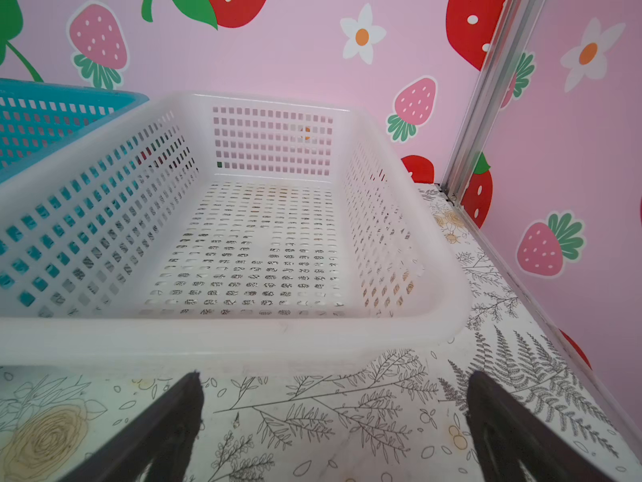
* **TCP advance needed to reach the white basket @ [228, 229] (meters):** 0.215
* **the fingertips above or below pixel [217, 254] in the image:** below
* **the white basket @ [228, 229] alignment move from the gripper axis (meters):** 0.118 left / 0.046 down
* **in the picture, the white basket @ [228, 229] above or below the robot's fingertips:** above
